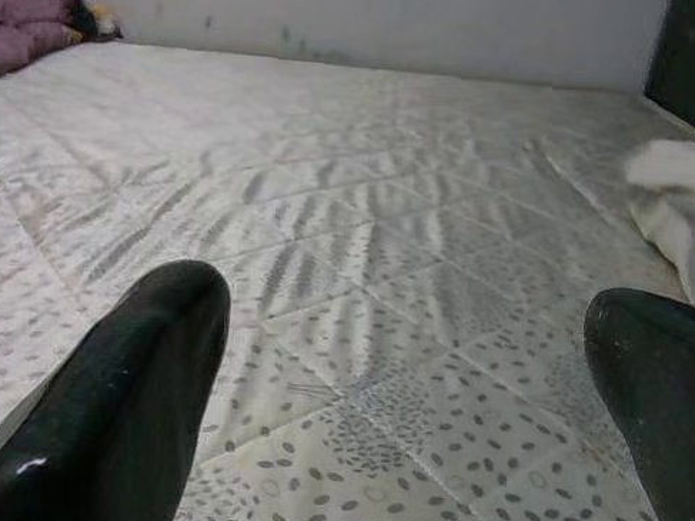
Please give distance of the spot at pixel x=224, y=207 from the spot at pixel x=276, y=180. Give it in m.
0.098m.
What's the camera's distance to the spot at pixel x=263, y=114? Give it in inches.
36.5in.
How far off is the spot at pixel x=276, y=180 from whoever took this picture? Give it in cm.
68.5cm.
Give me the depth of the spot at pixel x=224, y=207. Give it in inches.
23.9in.
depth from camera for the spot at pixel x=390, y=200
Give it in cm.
65.9cm.
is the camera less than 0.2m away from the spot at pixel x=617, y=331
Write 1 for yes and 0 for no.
1
